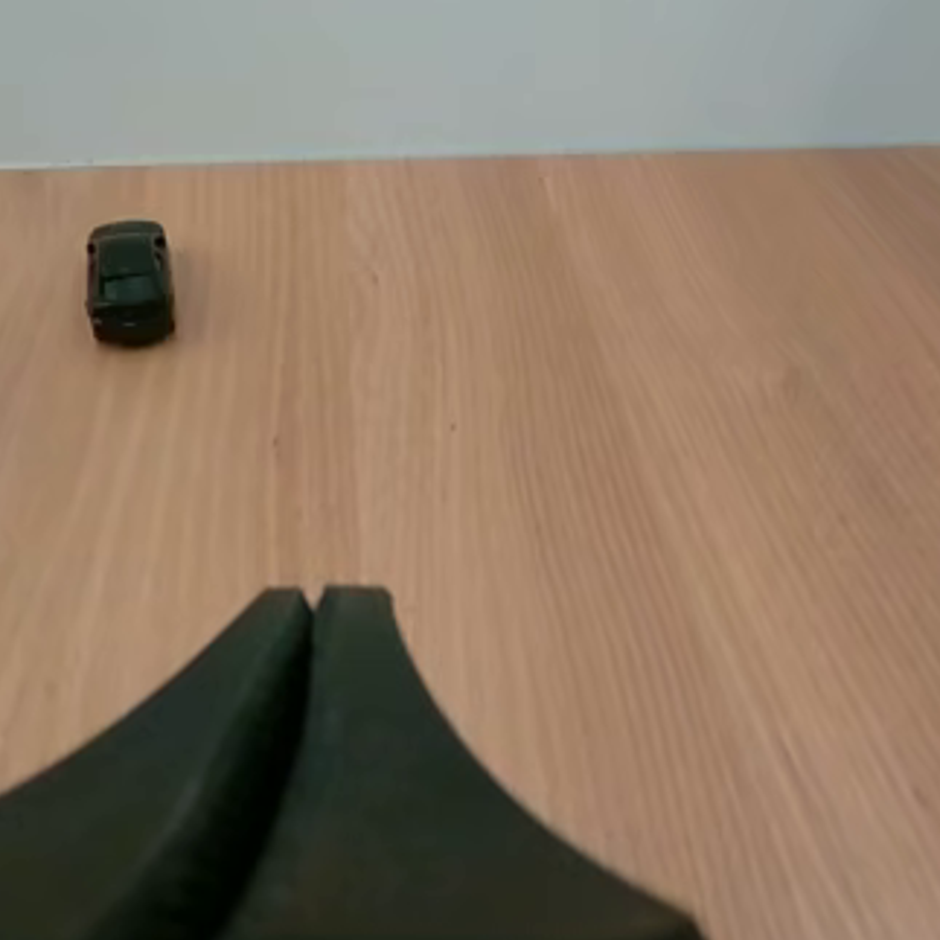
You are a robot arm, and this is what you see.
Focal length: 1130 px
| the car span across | 2.7 centimetres |
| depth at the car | 38.5 centimetres |
